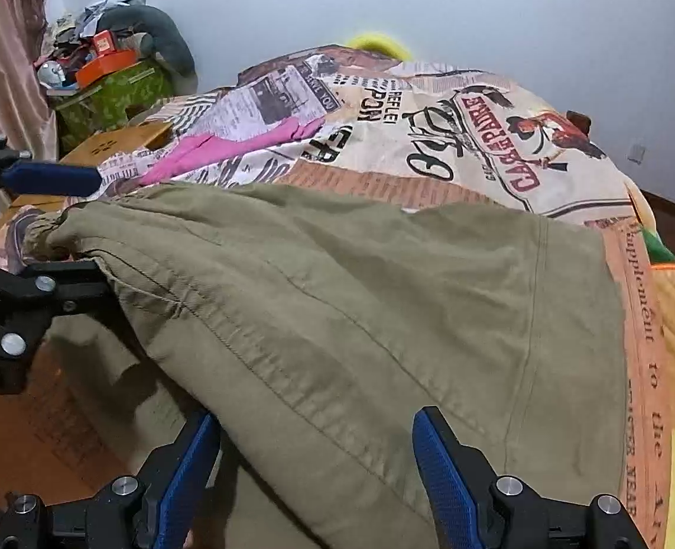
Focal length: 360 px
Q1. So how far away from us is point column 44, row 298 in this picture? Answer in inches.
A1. 3.4

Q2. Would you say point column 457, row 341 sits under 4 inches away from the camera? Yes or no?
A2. No.

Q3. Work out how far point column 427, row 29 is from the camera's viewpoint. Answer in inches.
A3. 47.0

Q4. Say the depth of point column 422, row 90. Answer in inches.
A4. 23.5

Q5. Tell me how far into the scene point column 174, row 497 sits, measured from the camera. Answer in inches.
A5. 2.5

